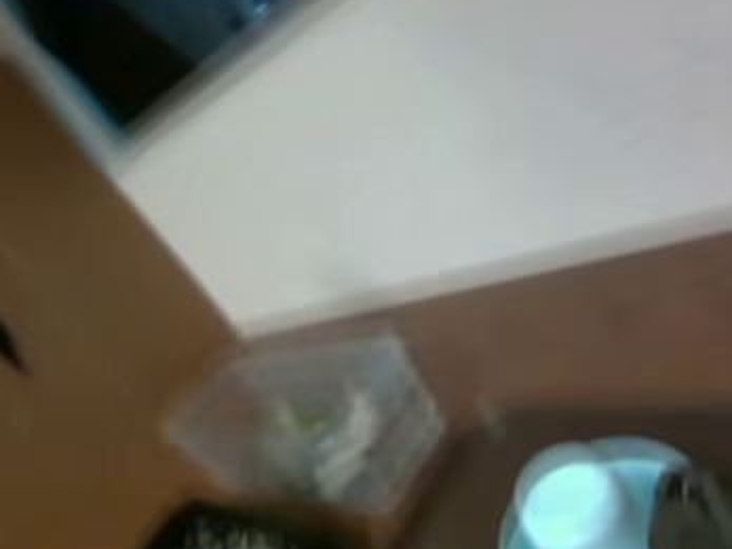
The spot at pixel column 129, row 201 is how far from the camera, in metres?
It's roughly 1.122m from the lens.
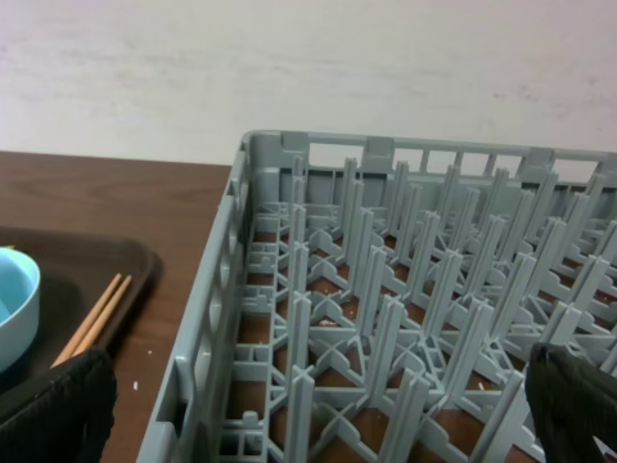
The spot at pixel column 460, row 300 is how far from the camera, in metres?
It's roughly 0.353m from the lens.
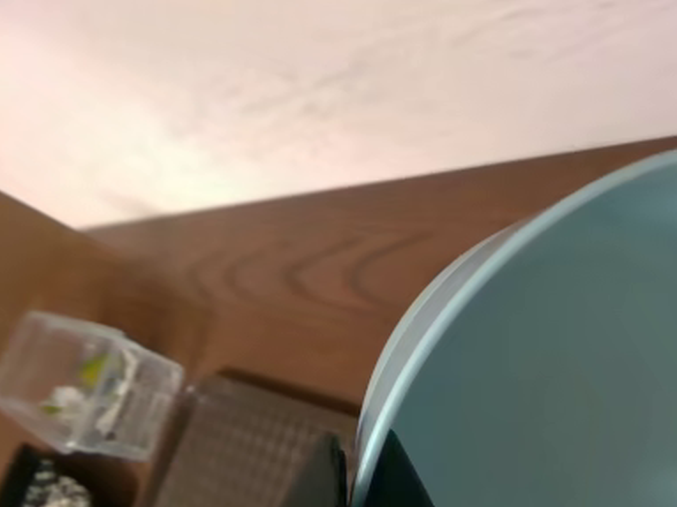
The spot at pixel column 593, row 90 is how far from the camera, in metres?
It's roughly 0.377m from the lens.
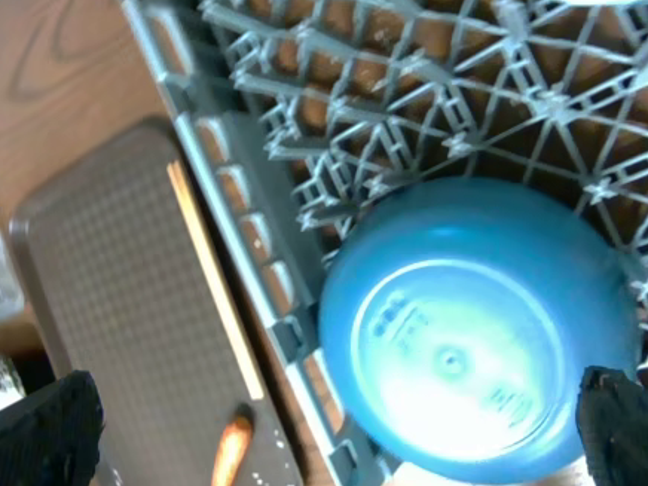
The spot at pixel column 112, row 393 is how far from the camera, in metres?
It's roughly 0.573m from the lens.
